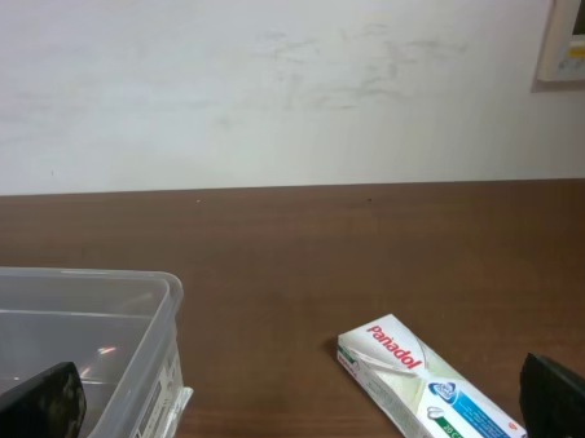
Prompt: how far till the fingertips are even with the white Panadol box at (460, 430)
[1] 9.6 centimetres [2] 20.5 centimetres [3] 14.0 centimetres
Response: 1

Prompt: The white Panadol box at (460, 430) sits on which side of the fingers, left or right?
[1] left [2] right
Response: 2

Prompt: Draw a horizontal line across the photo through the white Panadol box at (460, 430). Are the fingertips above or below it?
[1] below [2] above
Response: 2

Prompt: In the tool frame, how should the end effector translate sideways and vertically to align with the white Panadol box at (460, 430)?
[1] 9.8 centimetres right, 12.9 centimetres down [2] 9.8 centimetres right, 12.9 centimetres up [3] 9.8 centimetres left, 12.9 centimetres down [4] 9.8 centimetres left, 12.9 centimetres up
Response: 1

